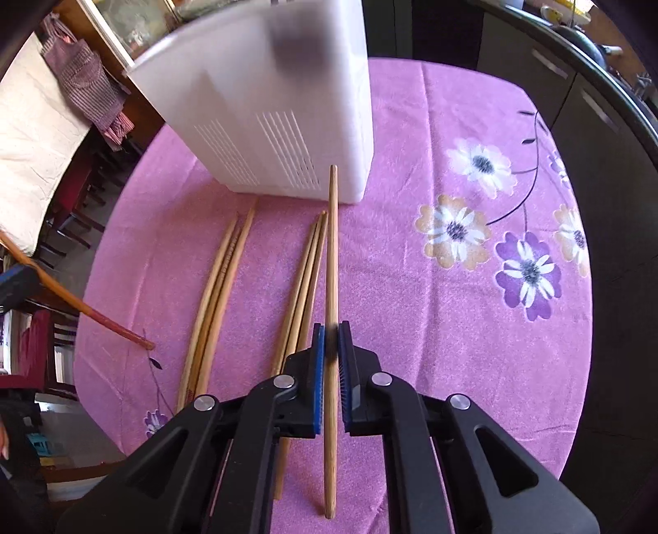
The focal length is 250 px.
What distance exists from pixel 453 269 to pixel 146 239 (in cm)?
30.8

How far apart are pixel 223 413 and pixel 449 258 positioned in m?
0.17

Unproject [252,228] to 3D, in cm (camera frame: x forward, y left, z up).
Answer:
(20.9, 6.4, 3.7)

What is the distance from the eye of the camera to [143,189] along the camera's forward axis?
272mm

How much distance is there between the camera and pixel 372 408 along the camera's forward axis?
7.2 cm

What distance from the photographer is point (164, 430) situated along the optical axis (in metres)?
0.05

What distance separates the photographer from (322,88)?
0.306ft

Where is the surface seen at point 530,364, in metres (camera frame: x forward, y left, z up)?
(0.132, -0.150, -0.069)

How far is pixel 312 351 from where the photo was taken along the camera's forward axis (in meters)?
0.10

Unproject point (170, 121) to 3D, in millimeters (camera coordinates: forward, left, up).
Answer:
(129, 110, 105)

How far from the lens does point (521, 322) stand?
0.14 meters

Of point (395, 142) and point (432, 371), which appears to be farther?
point (395, 142)

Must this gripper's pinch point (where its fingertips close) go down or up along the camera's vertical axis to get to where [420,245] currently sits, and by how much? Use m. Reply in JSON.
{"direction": "up", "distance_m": 0.055}

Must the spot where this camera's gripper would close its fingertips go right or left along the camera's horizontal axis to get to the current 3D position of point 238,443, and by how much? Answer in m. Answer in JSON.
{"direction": "left", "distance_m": 0.024}

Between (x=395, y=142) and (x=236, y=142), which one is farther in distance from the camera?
(x=395, y=142)

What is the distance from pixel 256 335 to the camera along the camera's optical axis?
7.01 inches

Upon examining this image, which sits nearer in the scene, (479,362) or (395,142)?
(479,362)

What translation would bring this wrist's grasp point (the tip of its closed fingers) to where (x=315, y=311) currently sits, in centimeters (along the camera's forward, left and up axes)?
(4.6, 0.9, 0.8)

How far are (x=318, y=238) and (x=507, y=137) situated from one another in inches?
9.31

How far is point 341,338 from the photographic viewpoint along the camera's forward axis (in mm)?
107

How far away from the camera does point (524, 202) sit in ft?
0.56

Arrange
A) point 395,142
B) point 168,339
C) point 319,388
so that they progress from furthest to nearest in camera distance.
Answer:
point 395,142
point 168,339
point 319,388

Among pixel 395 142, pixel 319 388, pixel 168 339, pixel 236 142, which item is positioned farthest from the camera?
pixel 395 142

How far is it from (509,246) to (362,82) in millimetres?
159

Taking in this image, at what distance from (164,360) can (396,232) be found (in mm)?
227

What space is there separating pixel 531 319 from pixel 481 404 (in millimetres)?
73

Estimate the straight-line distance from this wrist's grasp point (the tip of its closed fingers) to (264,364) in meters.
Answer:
0.07
